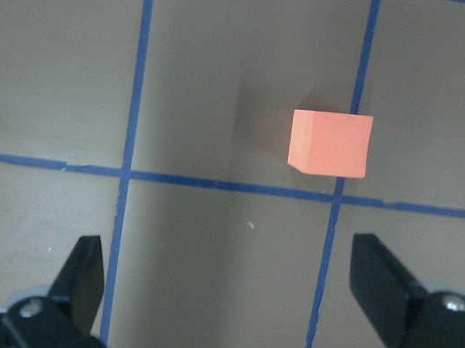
### distance from fingertips to the orange block, in inches?
11

